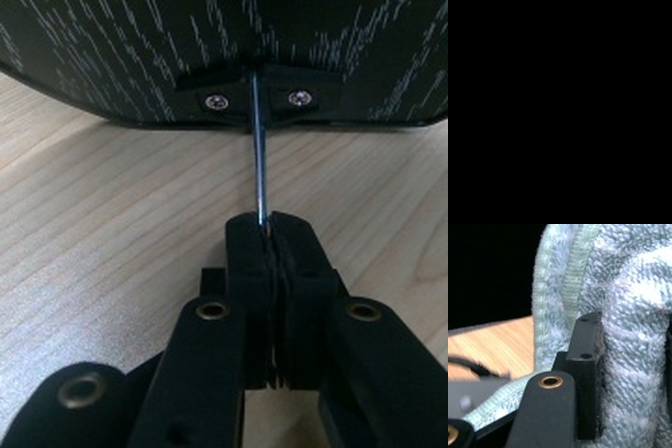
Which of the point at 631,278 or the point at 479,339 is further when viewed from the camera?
the point at 479,339

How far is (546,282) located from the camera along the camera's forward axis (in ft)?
0.39

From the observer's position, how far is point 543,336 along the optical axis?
122 mm

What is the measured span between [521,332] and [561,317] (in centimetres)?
37.9

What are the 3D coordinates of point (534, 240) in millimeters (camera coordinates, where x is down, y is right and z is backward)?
(-367, -94, -1141)

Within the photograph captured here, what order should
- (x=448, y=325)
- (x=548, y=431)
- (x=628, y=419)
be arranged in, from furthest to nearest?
(x=448, y=325) → (x=628, y=419) → (x=548, y=431)

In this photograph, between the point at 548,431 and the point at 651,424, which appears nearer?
the point at 548,431

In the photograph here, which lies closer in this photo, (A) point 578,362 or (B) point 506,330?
(A) point 578,362

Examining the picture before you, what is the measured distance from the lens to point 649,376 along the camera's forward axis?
0.279 feet

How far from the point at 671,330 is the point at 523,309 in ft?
3.98

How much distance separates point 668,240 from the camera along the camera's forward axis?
0.284 ft

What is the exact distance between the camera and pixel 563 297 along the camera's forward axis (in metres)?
0.11

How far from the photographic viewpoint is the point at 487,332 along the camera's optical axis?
48.5 centimetres

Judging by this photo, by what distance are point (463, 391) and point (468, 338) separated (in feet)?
1.00

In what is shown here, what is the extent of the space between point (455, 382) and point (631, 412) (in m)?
0.12

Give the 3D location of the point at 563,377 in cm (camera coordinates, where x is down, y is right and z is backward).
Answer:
(1.0, 0.1, -7.4)

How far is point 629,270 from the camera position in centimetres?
9.0

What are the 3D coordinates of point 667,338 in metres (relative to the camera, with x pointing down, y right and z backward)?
(0.001, 0.034, -0.088)

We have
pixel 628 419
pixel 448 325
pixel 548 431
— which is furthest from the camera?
pixel 448 325

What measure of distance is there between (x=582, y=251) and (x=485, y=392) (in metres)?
0.12

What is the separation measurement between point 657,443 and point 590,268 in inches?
2.44

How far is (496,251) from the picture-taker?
1.09m

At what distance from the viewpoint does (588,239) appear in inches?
3.81
